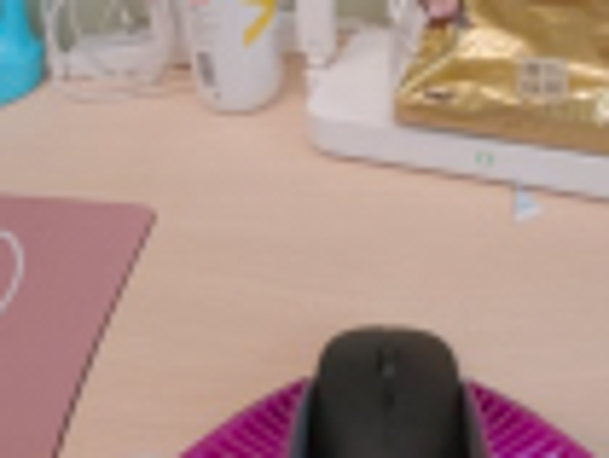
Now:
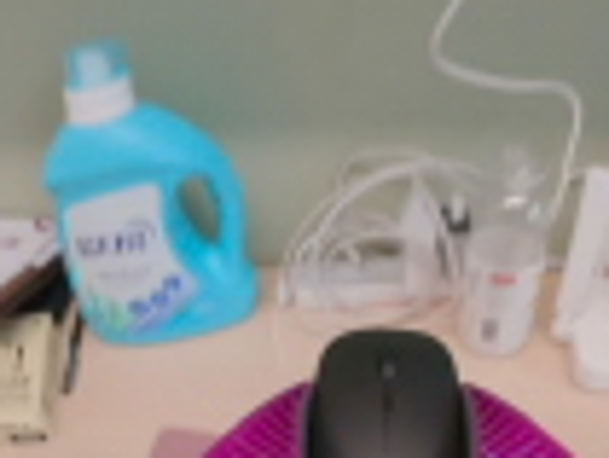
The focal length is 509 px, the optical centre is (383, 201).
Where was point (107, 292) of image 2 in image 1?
out of view
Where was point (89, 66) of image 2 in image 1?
out of view
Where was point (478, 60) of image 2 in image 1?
out of view
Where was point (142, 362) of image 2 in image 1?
out of view
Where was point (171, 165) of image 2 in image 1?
out of view
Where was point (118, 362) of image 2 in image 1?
out of view
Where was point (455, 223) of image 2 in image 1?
out of view
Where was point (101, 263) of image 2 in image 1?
out of view
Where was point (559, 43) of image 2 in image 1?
out of view
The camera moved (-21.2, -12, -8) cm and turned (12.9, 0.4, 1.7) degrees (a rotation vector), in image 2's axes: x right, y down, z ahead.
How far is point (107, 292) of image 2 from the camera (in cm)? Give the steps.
Same point in image 1: out of view, so can't triangulate
Estimated depth: about 40.1 cm
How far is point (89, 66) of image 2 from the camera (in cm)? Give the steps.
Same point in image 1: out of view, so can't triangulate
Estimated depth: about 33.2 cm
